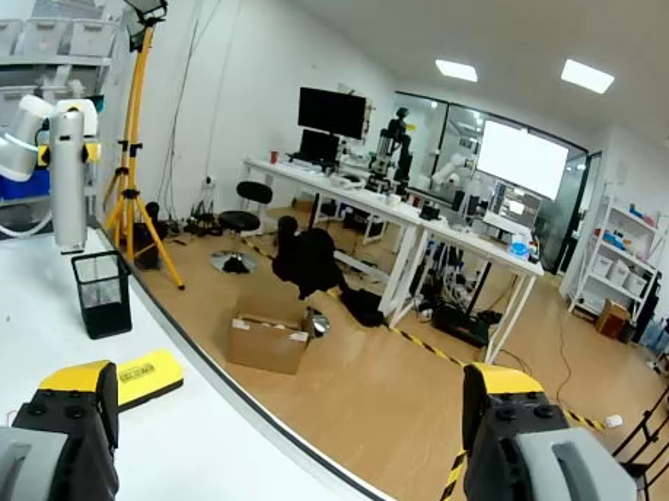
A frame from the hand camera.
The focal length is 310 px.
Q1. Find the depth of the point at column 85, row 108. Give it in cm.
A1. 31.5 centimeters

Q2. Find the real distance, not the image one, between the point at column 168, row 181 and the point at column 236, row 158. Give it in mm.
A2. 819 millimeters

